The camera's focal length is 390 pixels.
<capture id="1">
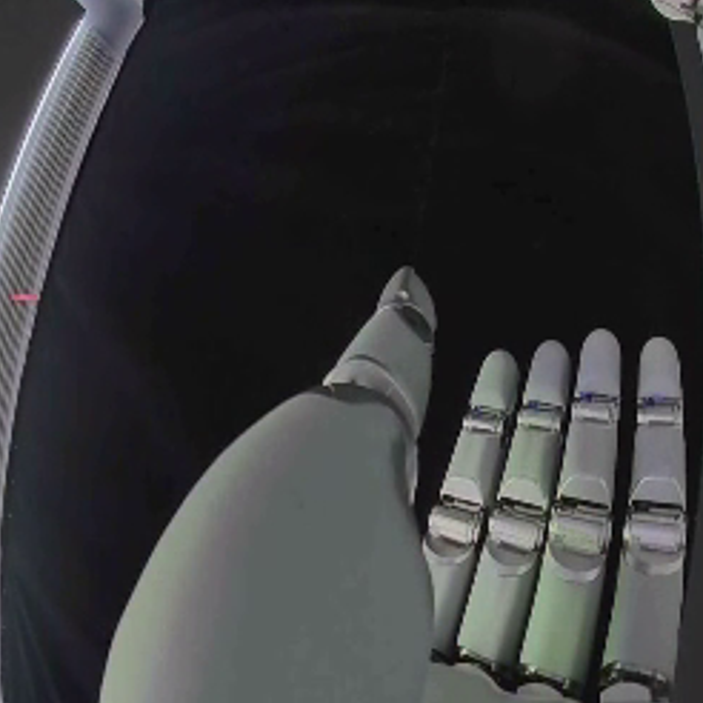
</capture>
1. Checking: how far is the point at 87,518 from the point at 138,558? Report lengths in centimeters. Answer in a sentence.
They're about 18.6 centimetres apart.
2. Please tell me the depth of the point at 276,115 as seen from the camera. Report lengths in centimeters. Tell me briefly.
Roughly 79.3 centimetres.
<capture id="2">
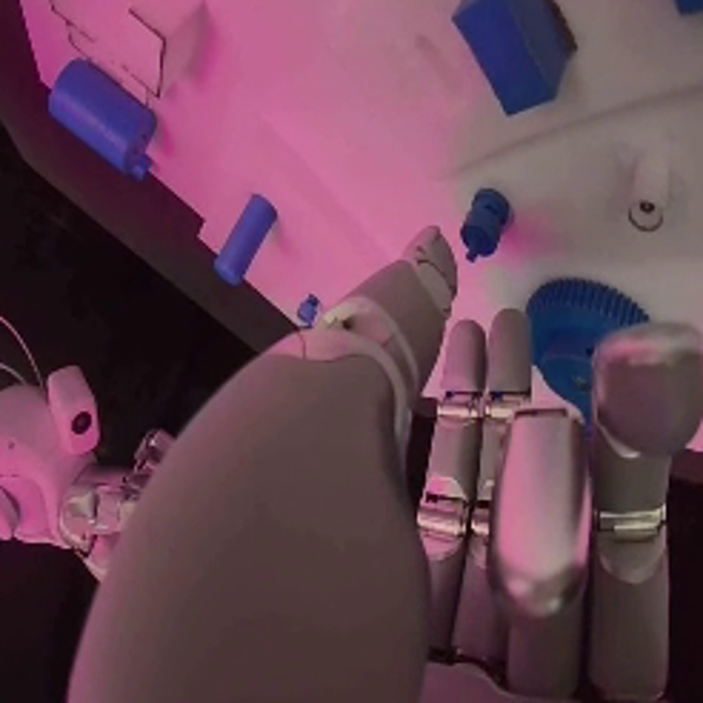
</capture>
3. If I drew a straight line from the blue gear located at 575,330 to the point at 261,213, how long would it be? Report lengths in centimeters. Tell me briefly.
Roughly 14.6 centimetres.
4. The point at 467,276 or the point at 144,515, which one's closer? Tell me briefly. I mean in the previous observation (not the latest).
Should be the point at 467,276.
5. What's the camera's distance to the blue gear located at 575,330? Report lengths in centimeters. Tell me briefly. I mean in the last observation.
Depth: 13.5 centimetres.
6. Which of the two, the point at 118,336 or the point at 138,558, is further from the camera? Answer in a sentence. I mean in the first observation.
The farther one is the point at 118,336.
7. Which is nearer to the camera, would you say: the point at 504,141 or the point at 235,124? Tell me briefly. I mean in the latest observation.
Closer: the point at 504,141
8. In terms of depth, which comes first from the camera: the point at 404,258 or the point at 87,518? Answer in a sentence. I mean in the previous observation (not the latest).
The closer one is the point at 404,258.
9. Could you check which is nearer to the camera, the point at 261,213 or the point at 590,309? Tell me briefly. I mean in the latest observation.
the point at 590,309
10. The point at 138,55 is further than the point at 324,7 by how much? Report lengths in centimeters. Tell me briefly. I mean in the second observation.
Just about 2.5 centimetres.
